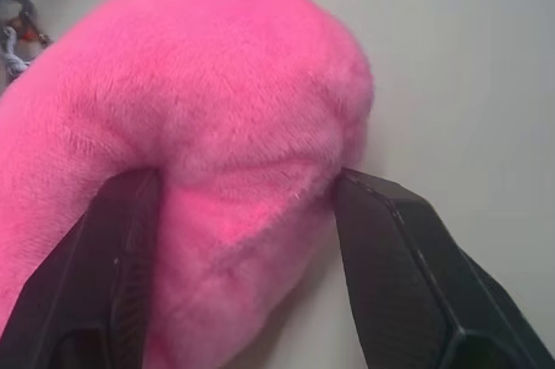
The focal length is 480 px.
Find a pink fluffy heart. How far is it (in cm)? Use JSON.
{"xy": [177, 153], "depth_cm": 9.3}
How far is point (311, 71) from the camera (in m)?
0.089
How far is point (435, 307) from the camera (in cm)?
6.1
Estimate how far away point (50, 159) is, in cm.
9.1
